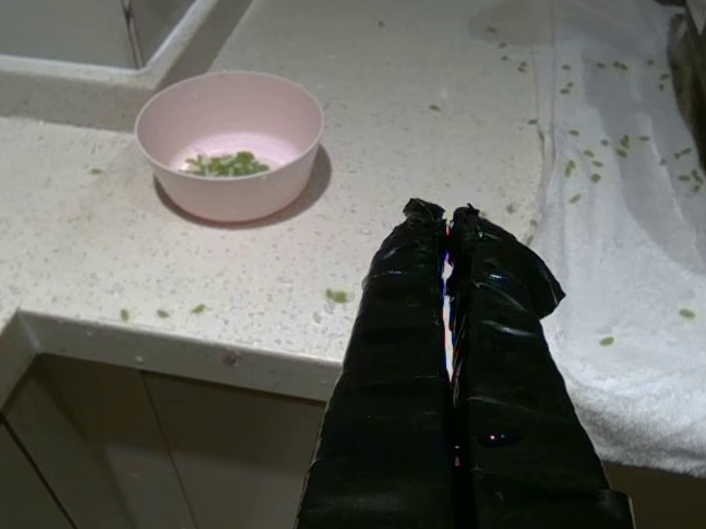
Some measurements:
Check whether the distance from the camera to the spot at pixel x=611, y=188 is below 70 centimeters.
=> Yes
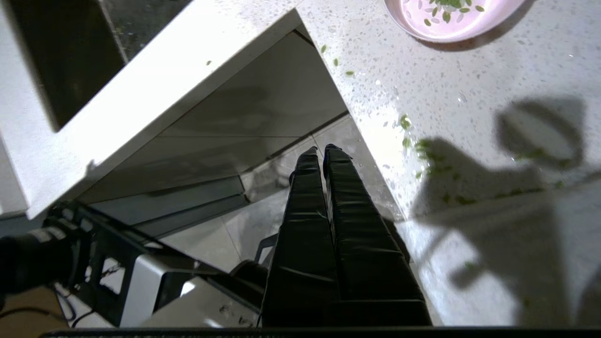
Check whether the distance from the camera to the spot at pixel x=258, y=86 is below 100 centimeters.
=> Yes
